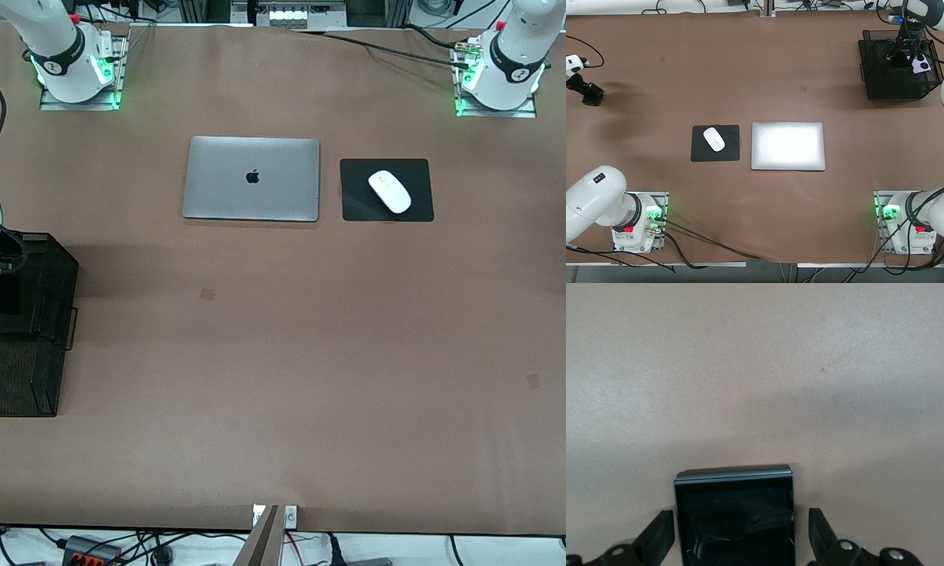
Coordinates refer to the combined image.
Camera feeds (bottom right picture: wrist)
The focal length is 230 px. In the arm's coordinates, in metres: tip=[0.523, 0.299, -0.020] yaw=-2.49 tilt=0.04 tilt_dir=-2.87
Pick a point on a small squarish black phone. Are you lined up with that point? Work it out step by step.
Small squarish black phone: at (735, 506)
Spot straight below the gripper: (742, 513)
Error right in the image ≈ -0.004 m
Error up in the image ≈ 0.017 m
Image right, in the arm's axes = (cos(yaw), sin(yaw)) = (cos(-2.49), sin(-2.49)) = (-0.795, -0.606)
Image up, in the arm's axes = (-sin(yaw), cos(yaw)) = (0.606, -0.795)
Move = error right × image right + error up × image up = -0.004 × (-0.795, -0.606) + 0.017 × (0.606, -0.795) = (0.013, -0.011) m
Goal = tip + move = (0.523, 0.299) + (0.013, -0.011) = (0.536, 0.288) m
Distance to move = √(0.013² + (-0.011)²) = 0.017 m
Lined up (within 0.02 m)? 0.017 < 0.02, so yes
